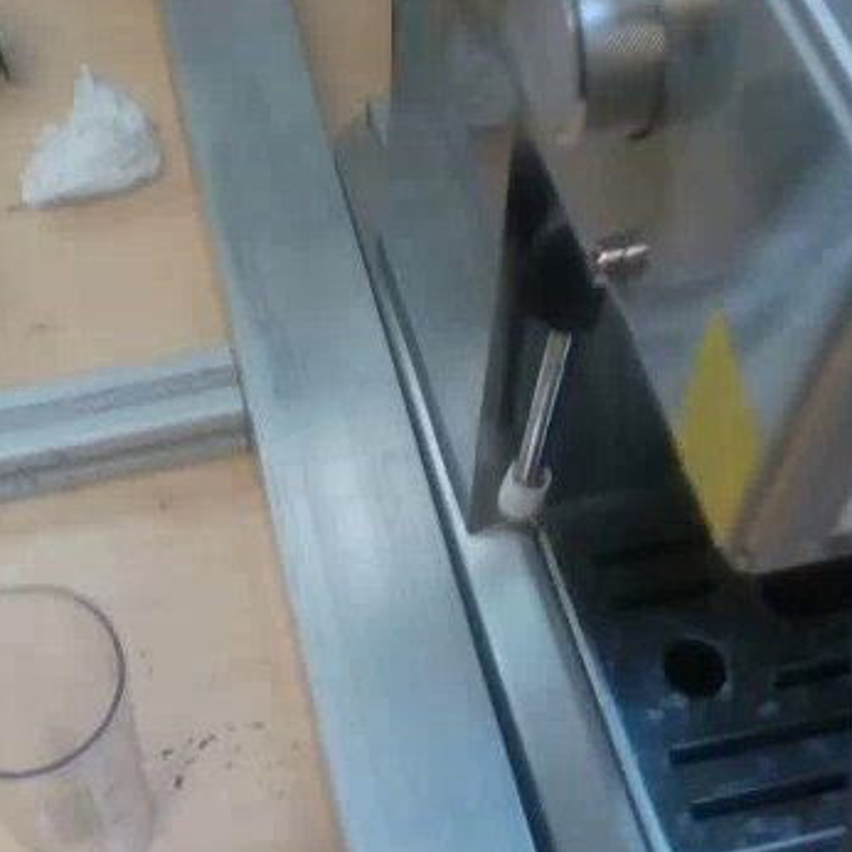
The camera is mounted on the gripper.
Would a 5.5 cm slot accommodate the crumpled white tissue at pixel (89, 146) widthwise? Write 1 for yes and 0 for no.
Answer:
1
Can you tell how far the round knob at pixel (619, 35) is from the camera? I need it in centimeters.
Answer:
25.0
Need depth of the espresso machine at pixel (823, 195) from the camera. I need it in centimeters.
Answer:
20.6
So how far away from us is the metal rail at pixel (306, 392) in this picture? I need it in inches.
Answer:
19.7
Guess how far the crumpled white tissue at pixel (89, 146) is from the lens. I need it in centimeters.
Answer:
60.1
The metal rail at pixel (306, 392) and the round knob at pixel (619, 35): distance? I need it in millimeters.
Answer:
260
